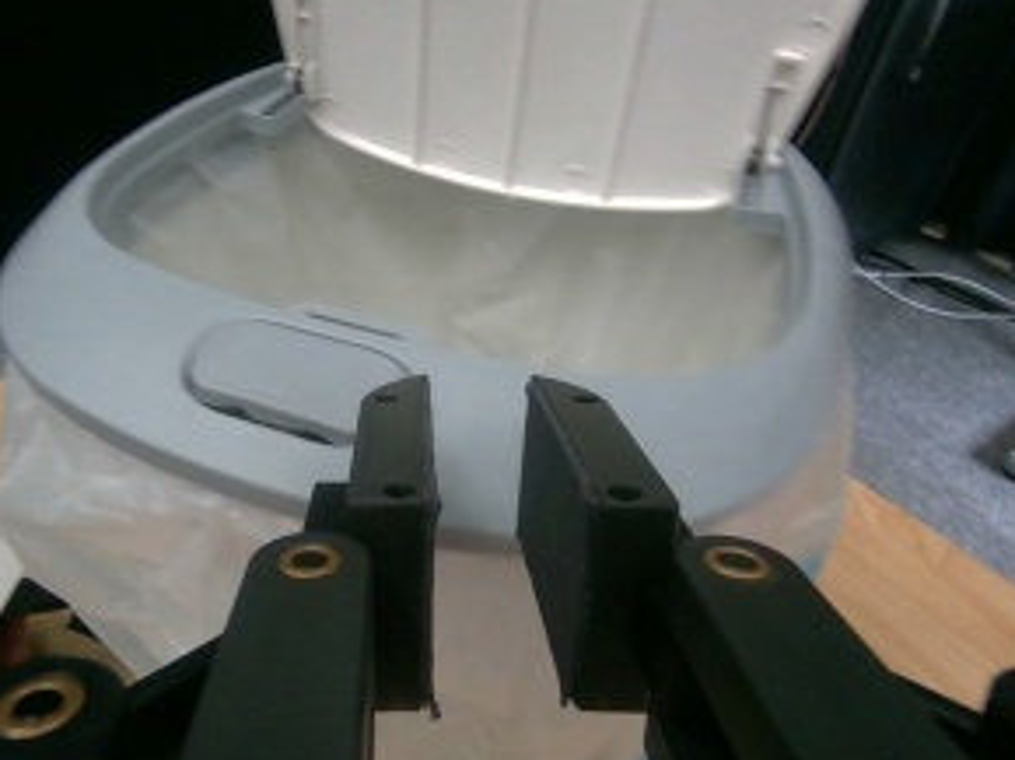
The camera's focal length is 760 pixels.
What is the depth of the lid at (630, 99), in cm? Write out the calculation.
Physical size ≈ 15.3 cm
Endpoints: (309, 99), (806, 99)
Size in the image = 806 - 309 = 497 px
Distance = focal length × physical size / size in the image = 760 × 15.3 / 497 = 23.4 cm
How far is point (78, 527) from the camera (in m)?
0.151
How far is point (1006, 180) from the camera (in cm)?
175.1
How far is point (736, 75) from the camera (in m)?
0.208
